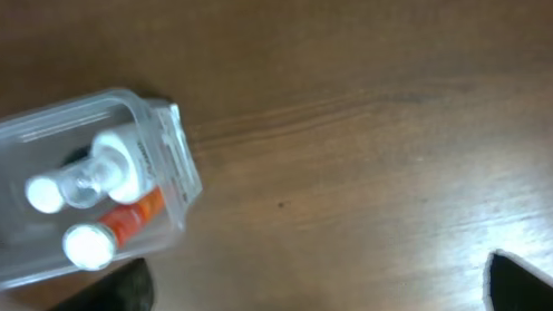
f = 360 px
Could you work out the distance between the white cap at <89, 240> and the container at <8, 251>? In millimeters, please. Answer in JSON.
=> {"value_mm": 252}
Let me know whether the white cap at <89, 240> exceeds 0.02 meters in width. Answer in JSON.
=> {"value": true}
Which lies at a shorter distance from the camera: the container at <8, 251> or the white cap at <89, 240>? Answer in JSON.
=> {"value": "white cap"}
